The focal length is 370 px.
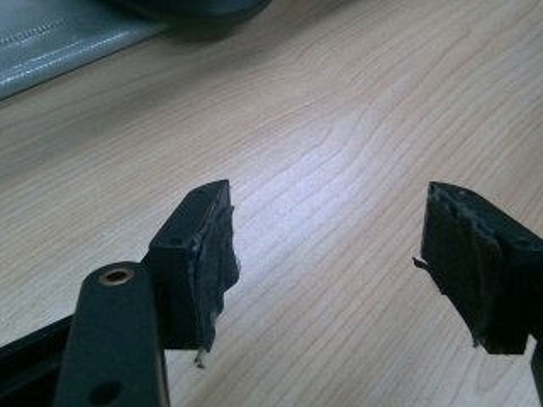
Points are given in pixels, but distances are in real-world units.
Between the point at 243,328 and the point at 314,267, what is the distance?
0.040 m

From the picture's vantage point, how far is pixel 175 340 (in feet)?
0.255

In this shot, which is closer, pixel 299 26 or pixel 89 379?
pixel 89 379

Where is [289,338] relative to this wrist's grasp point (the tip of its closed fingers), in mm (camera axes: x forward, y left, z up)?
(32, 9, -46)

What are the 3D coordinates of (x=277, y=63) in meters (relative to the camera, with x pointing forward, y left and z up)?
(0.214, -0.004, 0.081)

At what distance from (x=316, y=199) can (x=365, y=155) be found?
0.041 meters

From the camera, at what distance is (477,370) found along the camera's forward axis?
0.149 meters

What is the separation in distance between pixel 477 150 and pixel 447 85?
0.164 feet

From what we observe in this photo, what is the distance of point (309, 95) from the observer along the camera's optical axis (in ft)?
0.676

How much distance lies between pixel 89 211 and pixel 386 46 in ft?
0.662

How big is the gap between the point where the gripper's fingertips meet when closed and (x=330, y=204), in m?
0.064

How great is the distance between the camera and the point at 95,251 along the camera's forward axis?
14.9 centimetres

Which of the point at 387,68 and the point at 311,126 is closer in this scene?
the point at 311,126

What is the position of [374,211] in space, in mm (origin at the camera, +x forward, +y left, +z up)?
(178, -50, -4)

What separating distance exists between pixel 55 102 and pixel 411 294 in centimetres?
18.6

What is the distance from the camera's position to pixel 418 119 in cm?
21.1

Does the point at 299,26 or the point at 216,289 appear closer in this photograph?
the point at 216,289

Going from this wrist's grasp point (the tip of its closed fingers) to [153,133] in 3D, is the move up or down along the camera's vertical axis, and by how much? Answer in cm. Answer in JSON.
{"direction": "up", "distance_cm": 4.1}

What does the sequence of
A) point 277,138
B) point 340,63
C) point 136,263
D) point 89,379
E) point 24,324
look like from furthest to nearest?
point 340,63 > point 277,138 > point 24,324 > point 136,263 > point 89,379

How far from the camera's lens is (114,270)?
74 mm

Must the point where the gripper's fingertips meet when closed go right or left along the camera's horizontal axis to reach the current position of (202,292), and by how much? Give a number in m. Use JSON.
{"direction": "left", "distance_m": 0.030}

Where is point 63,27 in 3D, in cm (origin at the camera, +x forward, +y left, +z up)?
(19.3, 10.6, 9.0)

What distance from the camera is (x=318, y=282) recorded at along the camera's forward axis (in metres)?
0.157

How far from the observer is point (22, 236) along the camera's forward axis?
0.147 metres

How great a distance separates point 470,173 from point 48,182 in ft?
0.684

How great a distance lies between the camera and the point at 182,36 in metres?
0.211

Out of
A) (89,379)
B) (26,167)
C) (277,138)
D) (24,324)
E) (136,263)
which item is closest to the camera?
(89,379)
